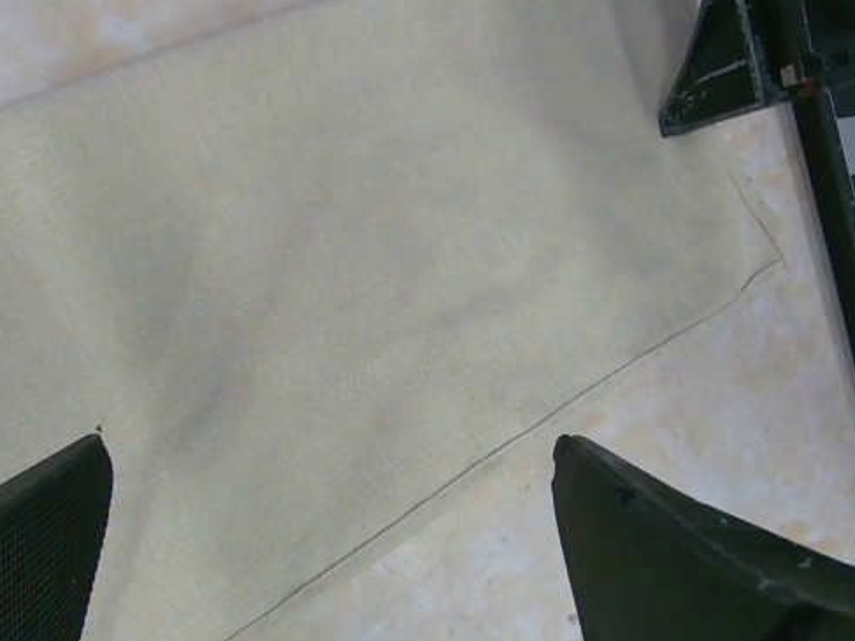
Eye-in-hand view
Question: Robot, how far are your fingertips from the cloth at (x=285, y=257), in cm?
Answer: 21

